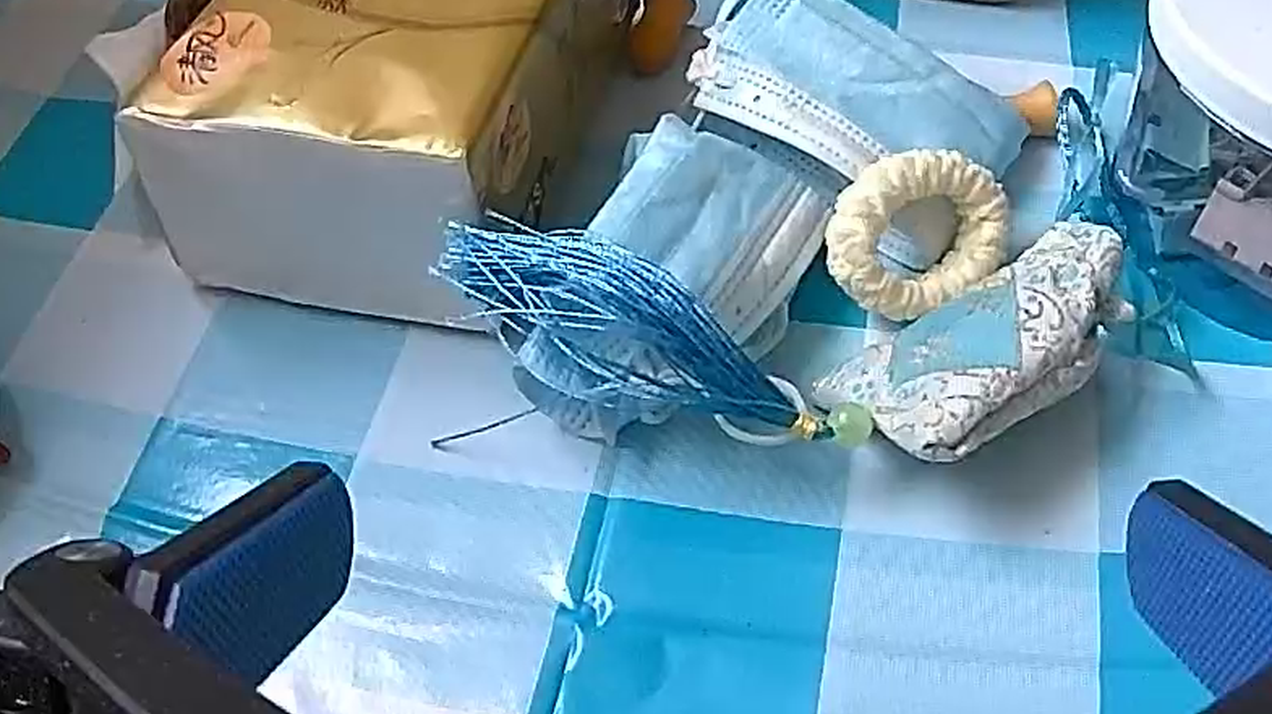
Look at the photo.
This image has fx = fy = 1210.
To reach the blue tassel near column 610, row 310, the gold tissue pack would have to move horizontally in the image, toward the right.
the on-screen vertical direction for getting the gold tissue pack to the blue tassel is down
